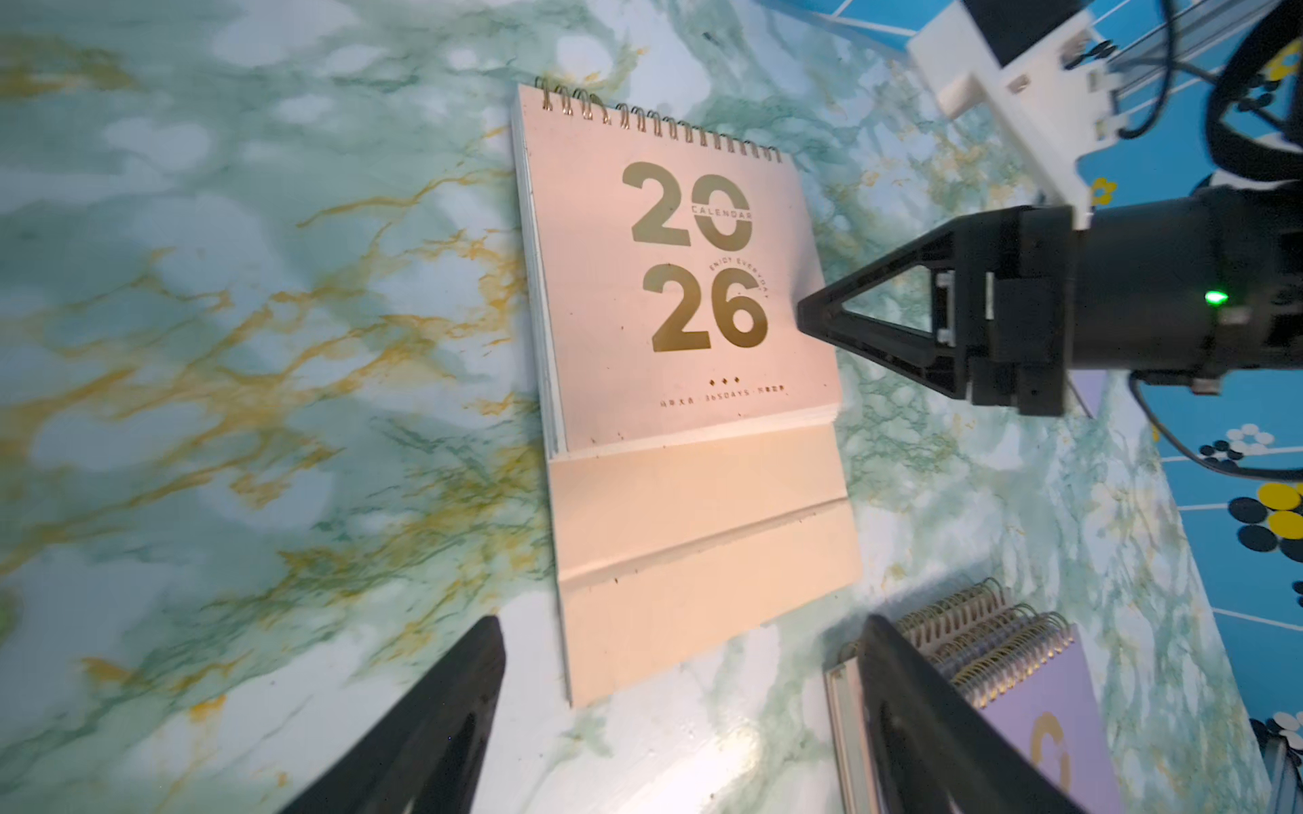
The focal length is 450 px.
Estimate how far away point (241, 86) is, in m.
0.14
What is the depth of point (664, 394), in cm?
18.8
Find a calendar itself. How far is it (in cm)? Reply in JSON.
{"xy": [689, 397], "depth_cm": 19.4}
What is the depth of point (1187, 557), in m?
0.49
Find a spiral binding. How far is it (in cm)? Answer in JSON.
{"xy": [662, 125], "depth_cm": 22.0}
